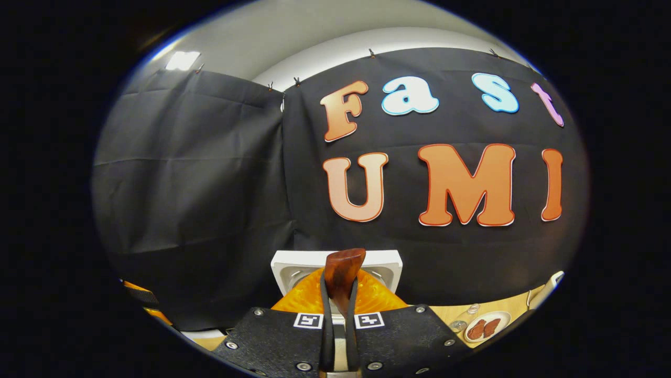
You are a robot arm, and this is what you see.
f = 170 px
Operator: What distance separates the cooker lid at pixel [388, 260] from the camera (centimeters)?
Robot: ~24.0 cm
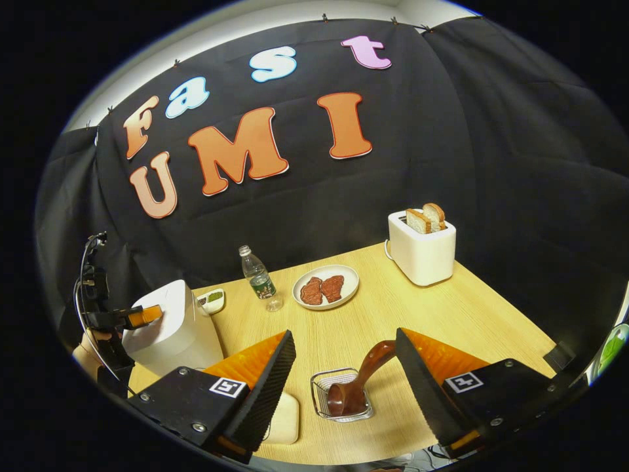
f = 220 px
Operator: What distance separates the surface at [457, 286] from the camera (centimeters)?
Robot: ~42.9 cm
